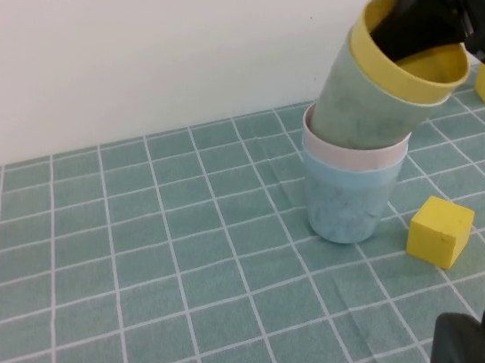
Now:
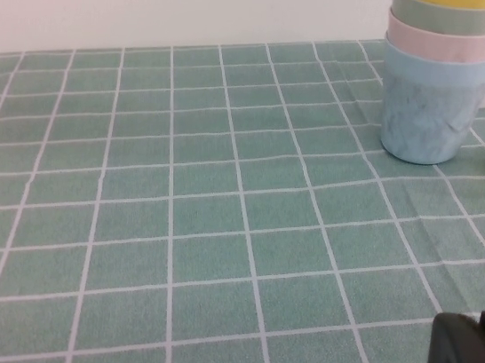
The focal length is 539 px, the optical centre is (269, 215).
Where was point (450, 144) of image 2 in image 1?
[371, 226]
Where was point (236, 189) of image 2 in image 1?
[182, 308]
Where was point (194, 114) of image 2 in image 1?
[131, 225]
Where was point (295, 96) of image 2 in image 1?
[223, 185]
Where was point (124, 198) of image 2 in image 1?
[78, 339]
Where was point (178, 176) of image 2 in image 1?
[126, 303]
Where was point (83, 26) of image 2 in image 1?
[8, 142]
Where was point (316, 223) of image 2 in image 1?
[259, 333]
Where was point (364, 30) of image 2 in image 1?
[278, 98]
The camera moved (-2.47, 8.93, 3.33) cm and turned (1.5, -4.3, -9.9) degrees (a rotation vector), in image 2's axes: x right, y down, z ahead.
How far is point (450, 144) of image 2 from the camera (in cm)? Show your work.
Same point in image 1: (371, 226)
Lens distortion: small
With the camera's turn undone = (371, 226) rotated by (-1.5, 4.3, 9.9) degrees = (409, 262)
Disparity in y = 262 - 144 = 118 px
Pixels from centre = 262 - 215 = 47 px
Depth = (focal length * move down - pixels from centre * move ahead) / disparity = (539 * 8.93 - 47 * 3.33) / 118 = (4813.27 - 156.51) / 118 = 4656.76 / 118 = 39.5 cm
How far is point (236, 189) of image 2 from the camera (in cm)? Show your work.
Same point in image 1: (182, 308)
Lens distortion: small
With the camera's turn undone = (182, 308) rotated by (-1.5, 4.3, 9.9) degrees = (207, 309)
Disparity in y = 309 - 189 = 120 px
Pixels from centre = 309 - 215 = 94 px
Depth = (focal length * move down - pixels from centre * move ahead) / disparity = (539 * 8.93 - 94 * 3.33) / 120 = (4813.27 - 313.02) / 120 = 4500.25 / 120 = 37.5 cm
